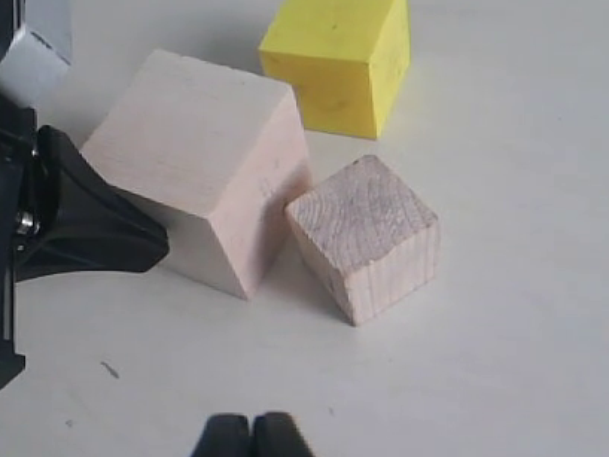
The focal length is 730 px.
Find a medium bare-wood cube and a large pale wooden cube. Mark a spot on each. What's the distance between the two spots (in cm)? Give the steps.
Medium bare-wood cube: at (368, 235), depth ≈ 31.9 cm
Large pale wooden cube: at (201, 160), depth ≈ 32.4 cm
Difference in the image plane ≈ 8.0 cm
Depth difference = 32.4 − 31.9 = 0.5 cm
Distance = √(difference in the image plane² + depth difference²) = √(8.0² + 0.5²) = 8.0 cm
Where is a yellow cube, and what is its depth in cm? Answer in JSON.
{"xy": [340, 46], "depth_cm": 36.5}
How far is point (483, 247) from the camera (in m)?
0.358
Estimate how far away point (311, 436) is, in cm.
33.2
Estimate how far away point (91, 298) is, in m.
0.400
